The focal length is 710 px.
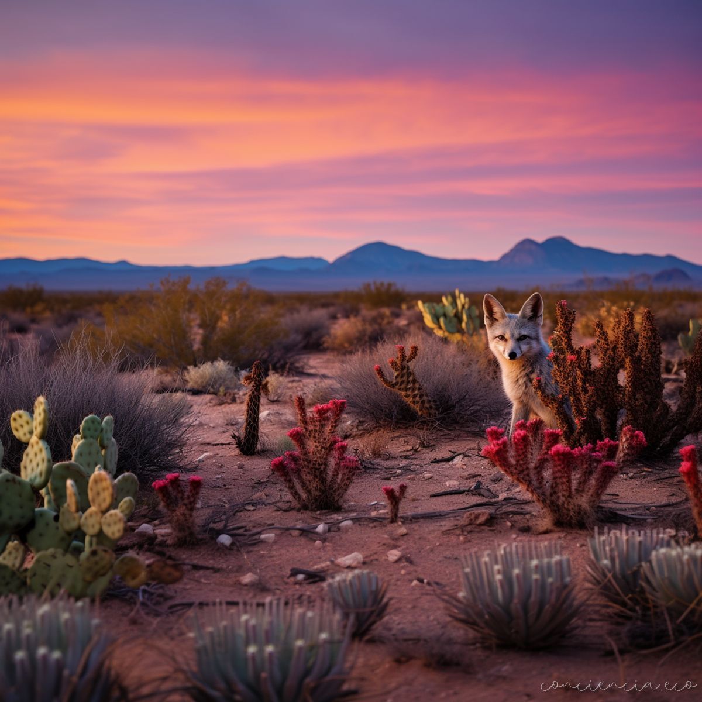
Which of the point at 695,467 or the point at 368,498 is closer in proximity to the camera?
the point at 695,467

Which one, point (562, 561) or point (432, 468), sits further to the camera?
point (432, 468)

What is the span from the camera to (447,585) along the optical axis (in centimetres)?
434

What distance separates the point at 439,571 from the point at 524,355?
2.99m

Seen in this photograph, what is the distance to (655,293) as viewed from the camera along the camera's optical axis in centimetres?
3008

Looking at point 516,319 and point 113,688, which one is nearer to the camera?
point 113,688

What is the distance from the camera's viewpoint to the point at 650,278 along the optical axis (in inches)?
1179

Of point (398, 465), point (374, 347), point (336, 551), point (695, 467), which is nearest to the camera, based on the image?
point (695, 467)

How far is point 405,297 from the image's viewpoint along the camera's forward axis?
37875 mm

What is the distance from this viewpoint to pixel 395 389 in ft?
28.5

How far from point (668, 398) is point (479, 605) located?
878cm

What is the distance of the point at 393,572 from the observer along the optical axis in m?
4.57

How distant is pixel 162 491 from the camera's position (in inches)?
192

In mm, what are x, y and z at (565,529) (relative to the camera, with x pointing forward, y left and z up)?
(5121, -1543, -1286)

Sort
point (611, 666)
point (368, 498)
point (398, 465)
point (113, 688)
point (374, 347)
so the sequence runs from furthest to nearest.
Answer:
point (374, 347)
point (398, 465)
point (368, 498)
point (611, 666)
point (113, 688)

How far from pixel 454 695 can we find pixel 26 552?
267 cm

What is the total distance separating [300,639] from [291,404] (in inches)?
333

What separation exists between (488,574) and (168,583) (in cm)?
171

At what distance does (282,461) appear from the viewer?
550 cm

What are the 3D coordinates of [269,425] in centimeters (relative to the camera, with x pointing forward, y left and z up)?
(1002, 115, -104)

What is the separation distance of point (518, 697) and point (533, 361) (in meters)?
4.23

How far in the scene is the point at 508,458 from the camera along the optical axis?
194 inches

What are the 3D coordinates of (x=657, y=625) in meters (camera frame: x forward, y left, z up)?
(3.57, -1.54, -1.37)
